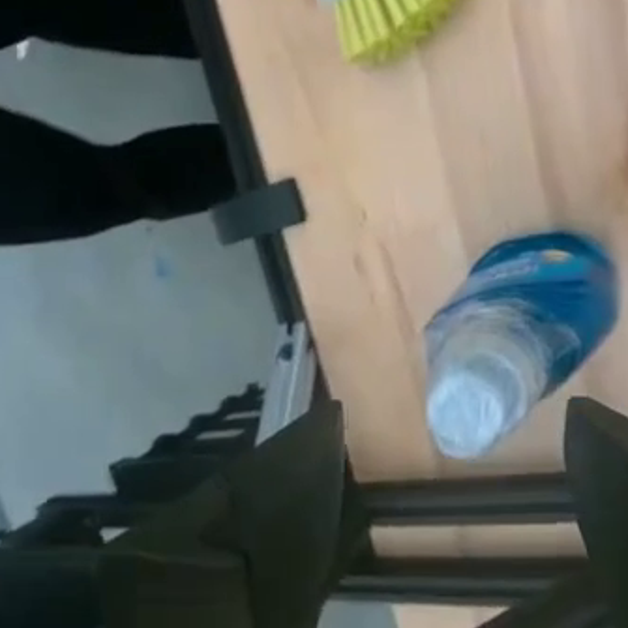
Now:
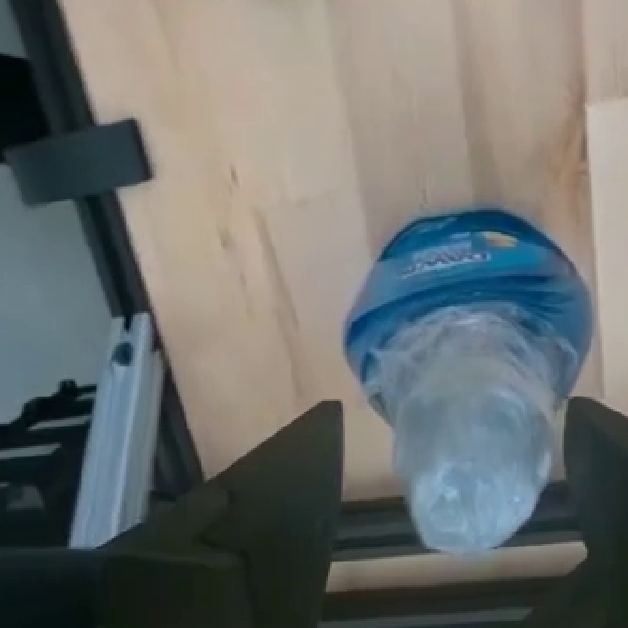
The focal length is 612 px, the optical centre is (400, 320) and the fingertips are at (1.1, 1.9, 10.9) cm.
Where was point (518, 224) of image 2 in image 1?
[582, 242]
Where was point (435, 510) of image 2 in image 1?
[445, 420]
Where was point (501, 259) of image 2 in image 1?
[544, 270]
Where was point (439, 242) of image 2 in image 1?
[509, 259]
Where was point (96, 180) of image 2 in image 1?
[268, 224]
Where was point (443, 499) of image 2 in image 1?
[446, 416]
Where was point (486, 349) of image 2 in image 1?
[492, 329]
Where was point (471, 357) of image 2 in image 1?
[479, 333]
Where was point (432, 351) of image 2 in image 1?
[456, 329]
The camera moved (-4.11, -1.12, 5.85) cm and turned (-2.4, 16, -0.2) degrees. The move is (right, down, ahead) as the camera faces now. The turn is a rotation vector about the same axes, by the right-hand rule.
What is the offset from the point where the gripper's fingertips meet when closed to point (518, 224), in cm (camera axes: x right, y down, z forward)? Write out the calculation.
Same point in image 1: (582, 242)
Lens distortion: small
Corrected for the turn = (582, 242) rotated by (2.4, -16, 0.2) degrees = (407, 220)
Disparity in x = 407 - 518 = -111 px
Pixels from centre = 407 - 400 = 7 px
Depth = (focal length · move right - pixels from centre · move ahead) / disparity = (612 · (-4.11) - 7 · 5.85) / (-111) = (-2515.32 - 40.95) / (-111) = -2556.27 / (-111) = 23.0 cm
Right of the camera = (x - centre x) · depth / focal length = (518 - 400) · 23.0 / 612 = 4.4 cm
Down from the camera = (y - centre y) · depth / focal length = (224 - 320) · 23.0 / 612 = -3.6 cm
Offset = (right, down, depth) - fingertips = (4.4, -3.6, 23.0) - (1.1, 1.9, 10.9) = (3.3, -5.5, 12.1) cm
Between the fingers? no
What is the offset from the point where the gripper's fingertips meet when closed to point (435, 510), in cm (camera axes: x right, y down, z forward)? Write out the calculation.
Same point in image 1: (445, 420)
Lens distortion: small
Corrected for the turn = (445, 420) rotated by (2.4, -16, 0.2) degrees = (272, 395)
Disparity in x = 272 - 435 = -163 px
Pixels from centre = 272 - 400 = -128 px
Depth = (focal length · move right - pixels from centre · move ahead) / disparity = (612 · (-4.11) - (-128) · 5.85) / (-163) = (-2515.32 - (-748.8)) / (-163) = -1766.52 / (-163) = 10.8 cm
Right of the camera = (x - centre x) · depth / focal length = (435 - 400) · 10.8 / 612 = 0.6 cm
Down from the camera = (y - centre y) · depth / focal length = (510 - 320) · 10.8 / 612 = 3.4 cm
Offset = (right, down, depth) - fingertips = (0.6, 3.4, 10.8) - (1.1, 1.9, 10.9) = (-0.5, 1.5, -0.1) cm
Between the fingers? maybe
